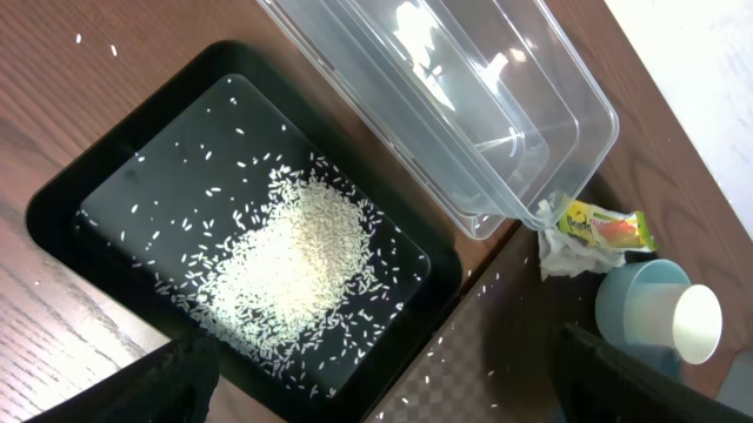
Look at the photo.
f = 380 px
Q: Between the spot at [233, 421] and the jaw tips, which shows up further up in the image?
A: the jaw tips
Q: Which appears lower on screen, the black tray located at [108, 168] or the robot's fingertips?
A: the robot's fingertips
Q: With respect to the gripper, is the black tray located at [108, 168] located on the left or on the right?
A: left
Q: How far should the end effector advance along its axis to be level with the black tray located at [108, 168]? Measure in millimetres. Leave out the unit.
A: 184
